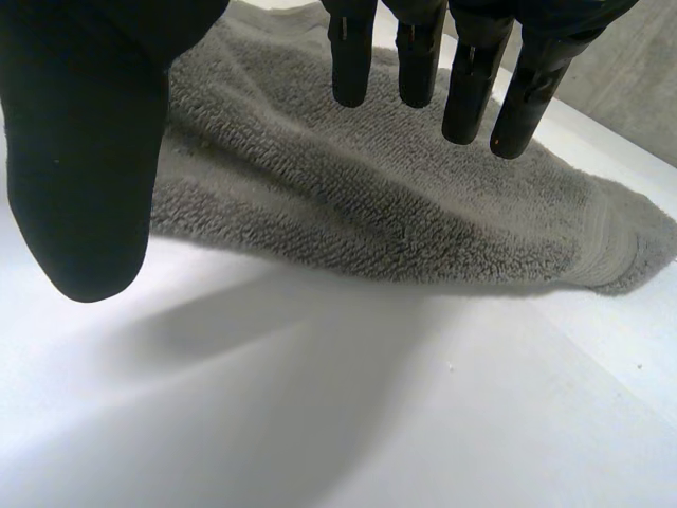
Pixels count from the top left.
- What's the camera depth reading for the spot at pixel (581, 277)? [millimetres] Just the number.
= 231
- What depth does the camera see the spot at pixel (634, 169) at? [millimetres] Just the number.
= 517
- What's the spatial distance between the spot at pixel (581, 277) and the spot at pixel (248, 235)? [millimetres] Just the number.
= 183
